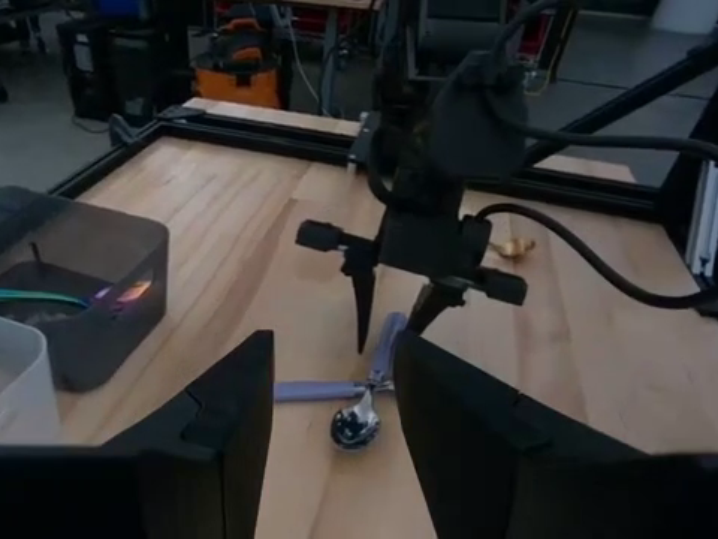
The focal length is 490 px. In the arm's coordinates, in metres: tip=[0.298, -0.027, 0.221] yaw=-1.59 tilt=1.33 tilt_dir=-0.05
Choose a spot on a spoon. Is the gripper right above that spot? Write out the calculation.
Spoon: at (355, 427)
Spot straight below the gripper: below the image
Gap right in the image ≈ 0.051 m
Gap up in the image ≈ 0.145 m
Image right, in the arm's axes = (cos(yaw), sin(yaw)) = (cos(-1.59), sin(-1.59)) = (-0.019, -1.000)
Image up, in the arm's axes = (-sin(yaw), cos(yaw)) = (1.000, -0.019)
Move = gap right · image right + gap up · image up = 0.051 · (-0.019, -1.000) + 0.145 · (1.000, -0.019) = (0.144, -0.054) m
Goal = tip + move = (0.298, -0.027) + (0.144, -0.054) = (0.442, -0.081) m
Distance to move = √(0.144² + (-0.054)²) = 0.154 m
Lined up (within 0.02 m)? 0.154 ≥ 0.02, so no
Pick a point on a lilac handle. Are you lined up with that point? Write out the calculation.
Lilac handle: at (290, 391)
Spot straight below the gripper: below the image
Gap right in the image ≈ 0.006 m
Gap up in the image ≈ 0.184 m
Image right, in the arm's axes = (cos(yaw), sin(yaw)) = (cos(-1.59), sin(-1.59)) = (-0.019, -1.000)
Image up, in the arm's axes = (-sin(yaw), cos(yaw)) = (1.000, -0.019)
Move = gap right · image right + gap up · image up = 0.006 · (-0.019, -1.000) + 0.184 · (1.000, -0.019) = (0.184, -0.009) m
Goal = tip + move = (0.298, -0.027) + (0.184, -0.009) = (0.482, -0.036) m
Distance to move = √(0.184² + (-0.009)²) = 0.184 m
Lined up (within 0.02 m)? 0.184 ≥ 0.02, so no
